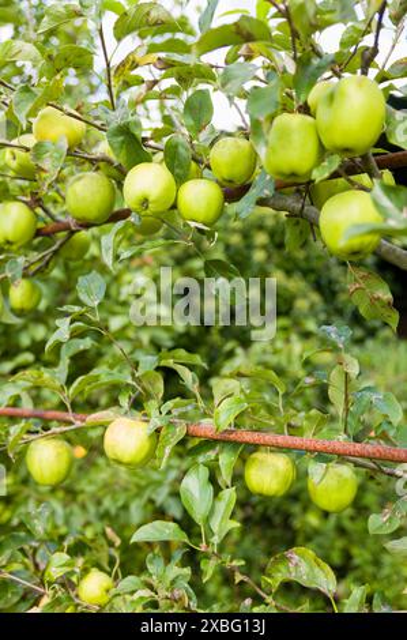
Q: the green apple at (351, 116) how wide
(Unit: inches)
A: 2.8
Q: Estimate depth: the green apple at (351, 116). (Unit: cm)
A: 102.3
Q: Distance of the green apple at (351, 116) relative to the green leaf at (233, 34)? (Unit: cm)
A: 13.8
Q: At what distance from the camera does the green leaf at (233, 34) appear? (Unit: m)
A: 1.061
